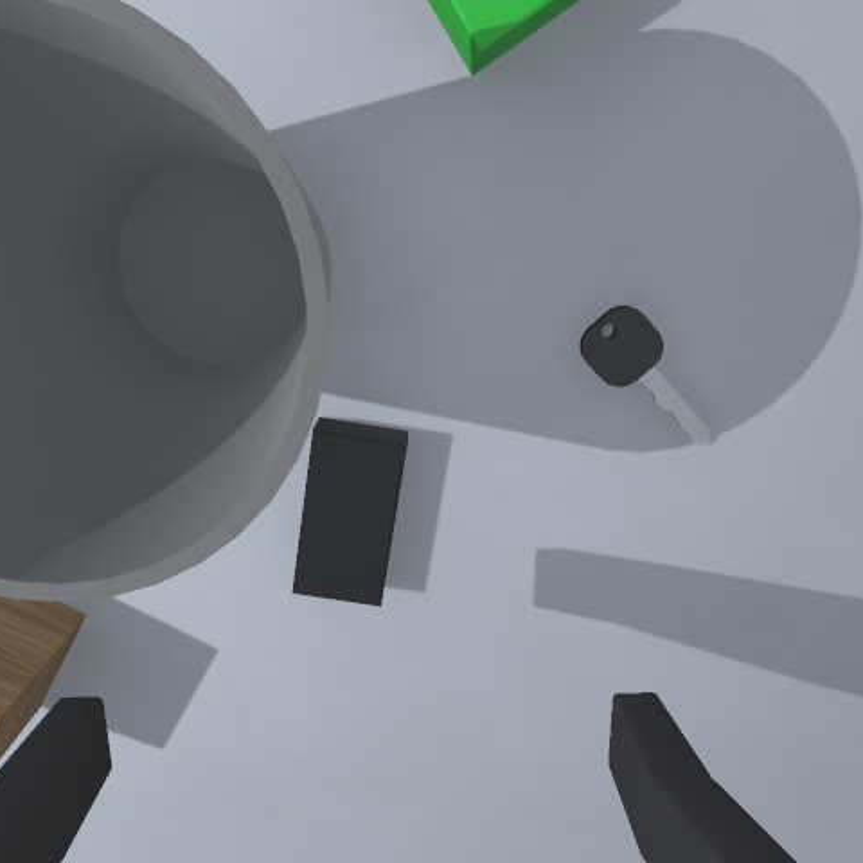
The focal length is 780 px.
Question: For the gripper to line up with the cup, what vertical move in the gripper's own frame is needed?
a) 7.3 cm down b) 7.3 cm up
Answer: b) 7.3 cm up

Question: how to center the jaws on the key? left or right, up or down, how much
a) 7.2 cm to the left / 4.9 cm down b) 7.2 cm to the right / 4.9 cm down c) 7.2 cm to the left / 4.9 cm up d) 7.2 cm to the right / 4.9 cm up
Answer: d) 7.2 cm to the right / 4.9 cm up

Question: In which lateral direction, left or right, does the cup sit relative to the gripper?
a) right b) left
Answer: b) left

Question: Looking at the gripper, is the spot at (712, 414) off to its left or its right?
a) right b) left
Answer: a) right

